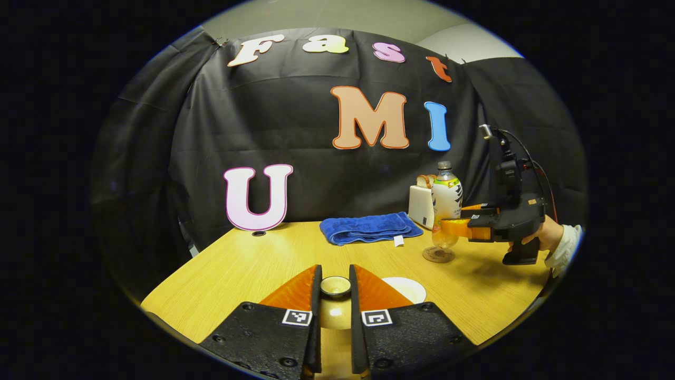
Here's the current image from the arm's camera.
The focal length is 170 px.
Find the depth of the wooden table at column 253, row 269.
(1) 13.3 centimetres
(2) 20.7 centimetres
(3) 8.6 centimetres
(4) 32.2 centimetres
4
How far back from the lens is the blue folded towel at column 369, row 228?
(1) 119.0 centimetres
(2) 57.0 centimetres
2
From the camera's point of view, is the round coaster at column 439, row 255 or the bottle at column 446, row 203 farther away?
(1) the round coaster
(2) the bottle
1
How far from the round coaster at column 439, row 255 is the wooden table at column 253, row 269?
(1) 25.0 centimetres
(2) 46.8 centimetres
2
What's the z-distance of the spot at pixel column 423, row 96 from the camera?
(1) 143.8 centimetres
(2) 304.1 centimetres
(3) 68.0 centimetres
3
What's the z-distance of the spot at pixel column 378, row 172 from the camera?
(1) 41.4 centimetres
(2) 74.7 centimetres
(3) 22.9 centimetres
2
